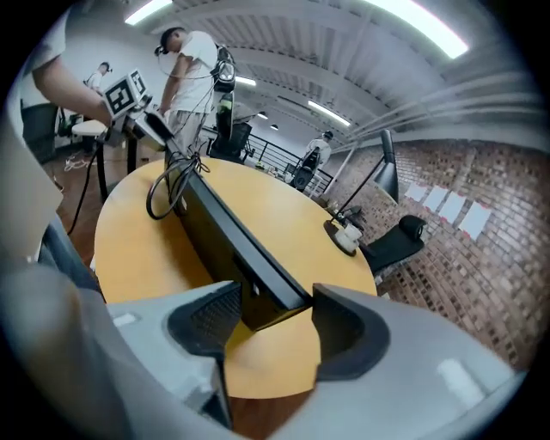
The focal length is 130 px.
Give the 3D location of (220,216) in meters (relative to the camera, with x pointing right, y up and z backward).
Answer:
(-0.057, 0.001, -0.126)

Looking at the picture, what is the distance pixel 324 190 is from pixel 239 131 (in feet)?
13.108

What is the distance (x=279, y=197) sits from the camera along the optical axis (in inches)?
24.92

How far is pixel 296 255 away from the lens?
33.2 cm

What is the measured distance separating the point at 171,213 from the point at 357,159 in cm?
465.7

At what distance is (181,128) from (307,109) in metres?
4.783

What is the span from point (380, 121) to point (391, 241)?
9.119ft

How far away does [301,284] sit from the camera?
25.9cm

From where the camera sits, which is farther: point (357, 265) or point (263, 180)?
point (263, 180)

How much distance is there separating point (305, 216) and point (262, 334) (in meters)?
0.504

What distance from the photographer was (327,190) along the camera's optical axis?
15.991ft

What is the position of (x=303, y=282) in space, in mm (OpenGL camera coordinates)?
(59, -141, -266)

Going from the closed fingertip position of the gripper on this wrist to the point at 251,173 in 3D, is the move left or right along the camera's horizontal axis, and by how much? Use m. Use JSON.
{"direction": "left", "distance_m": 0.149}

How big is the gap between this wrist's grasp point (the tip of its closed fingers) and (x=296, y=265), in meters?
0.212

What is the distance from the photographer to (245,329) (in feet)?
0.470

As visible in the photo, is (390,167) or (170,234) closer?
(170,234)

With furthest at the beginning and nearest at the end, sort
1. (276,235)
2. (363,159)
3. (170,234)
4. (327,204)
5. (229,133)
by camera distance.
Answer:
(327,204), (363,159), (229,133), (276,235), (170,234)

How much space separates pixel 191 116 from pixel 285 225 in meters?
1.035

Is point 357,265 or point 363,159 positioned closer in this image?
point 357,265

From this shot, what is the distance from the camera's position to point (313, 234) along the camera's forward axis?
479 millimetres

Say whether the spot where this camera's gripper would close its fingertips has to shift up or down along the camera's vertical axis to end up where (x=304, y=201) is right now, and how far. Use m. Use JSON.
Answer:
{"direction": "up", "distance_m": 0.158}

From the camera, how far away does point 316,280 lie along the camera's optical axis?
288 millimetres

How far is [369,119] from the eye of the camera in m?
2.587

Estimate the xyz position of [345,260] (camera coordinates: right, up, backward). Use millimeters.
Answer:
(249, -155, -431)

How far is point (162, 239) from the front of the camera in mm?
182

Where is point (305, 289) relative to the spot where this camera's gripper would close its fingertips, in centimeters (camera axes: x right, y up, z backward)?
(6.8, -9.7, -14.6)

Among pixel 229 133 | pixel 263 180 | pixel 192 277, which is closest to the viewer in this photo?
pixel 192 277
